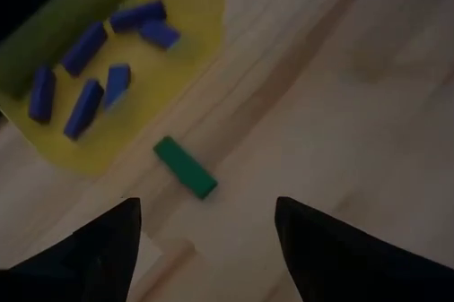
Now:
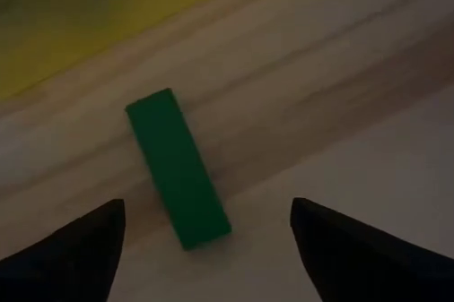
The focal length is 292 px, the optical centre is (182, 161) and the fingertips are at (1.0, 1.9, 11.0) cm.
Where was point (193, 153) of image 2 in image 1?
[188, 156]
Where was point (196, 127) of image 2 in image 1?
[186, 148]
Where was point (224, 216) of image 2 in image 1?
[211, 177]
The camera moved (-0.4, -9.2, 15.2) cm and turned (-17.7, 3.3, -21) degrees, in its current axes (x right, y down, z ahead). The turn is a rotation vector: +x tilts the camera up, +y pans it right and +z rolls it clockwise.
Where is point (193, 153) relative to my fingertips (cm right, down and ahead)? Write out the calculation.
Match in image 1: (188, 156)
Lens distortion: small
Corrected for the turn = (188, 156) rotated by (17.7, -3.3, 21) degrees = (190, 64)
Parallax in y = 64 − 153 = -89 px
Pixels from centre = 64 − 161 = -97 px
Depth = (focal length × move down − pixels from centre × move ahead) ÷ parallax = (292 × (-9.2) − (-97) × 15.2) ÷ (-89) = (-2686.4 − (-1474.4)) ÷ (-89) = -1212 ÷ (-89) = 13.6 cm
Right of the camera = (x − centre x) × depth ÷ focal length = (193 − 182) × 13.6 ÷ 292 = 0.5 cm
Down from the camera = (y − centre y) × depth ÷ focal length = (153 − 161) × 13.6 ÷ 292 = -0.4 cm
Offset = (right, down, depth) − fingertips = (0.5, -0.4, 13.6) − (1.0, 1.9, 11.0) = (-0.5, -2.3, 2.6) cm
Would closing now pinch that exact spot? no
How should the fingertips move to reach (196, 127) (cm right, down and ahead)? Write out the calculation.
Match in image 1: (186, 148)
Lens distortion: small
Corrected for the turn = (186, 148) rotated by (17.7, -3.3, 21) degrees = (191, 55)
Parallax in y = 55 − 127 = -72 px
Pixels from centre = 55 − 161 = -106 px
Depth = (focal length × move down − pixels from centre × move ahead) ÷ parallax = (292 × (-9.2) − (-106) × 15.2) ÷ (-72) = (-2686.4 − (-1611.2)) ÷ (-72) = -1075.2 ÷ (-72) = 14.9 cm
Right of the camera = (x − centre x) × depth ÷ focal length = (196 − 182) × 14.9 ÷ 292 = 0.7 cm
Down from the camera = (y − centre y) × depth ÷ focal length = (127 − 161) × 14.9 ÷ 292 = -1.7 cm
Offset = (right, down, depth) − fingertips = (0.7, -1.7, 14.9) − (1.0, 1.9, 11.0) = (-0.3, -3.6, 3.9) cm
Would closing now pinch that exact spot? no
